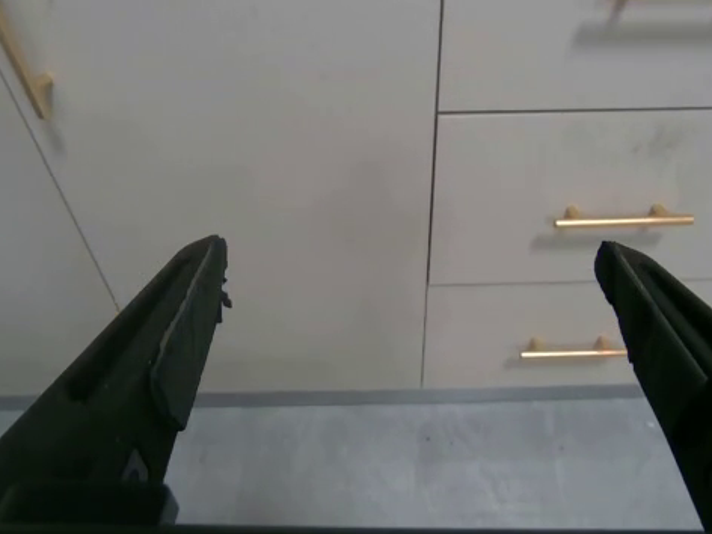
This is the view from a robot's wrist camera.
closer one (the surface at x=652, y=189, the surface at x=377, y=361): the surface at x=652, y=189
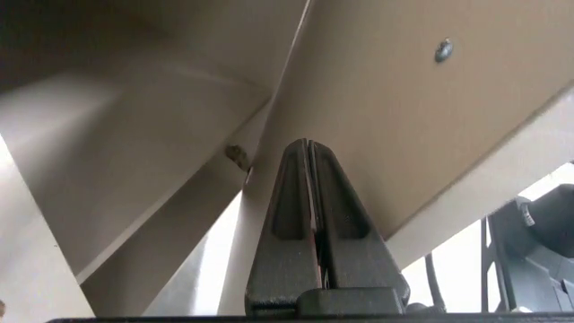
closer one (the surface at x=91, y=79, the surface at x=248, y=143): the surface at x=91, y=79
